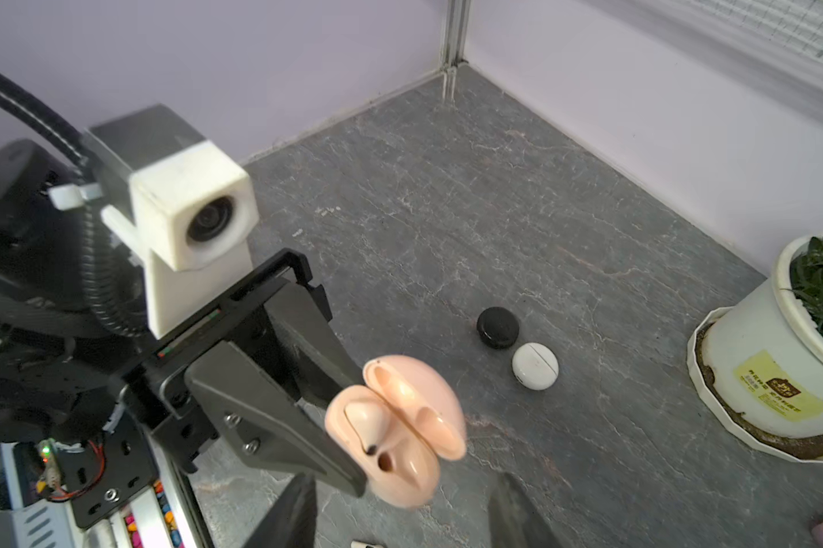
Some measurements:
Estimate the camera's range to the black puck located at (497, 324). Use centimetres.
About 46.6 centimeters
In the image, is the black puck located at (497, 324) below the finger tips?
No
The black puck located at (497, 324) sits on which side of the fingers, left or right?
Right
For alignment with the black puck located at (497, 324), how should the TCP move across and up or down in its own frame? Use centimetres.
11.5 centimeters to the right and 16.7 centimeters down
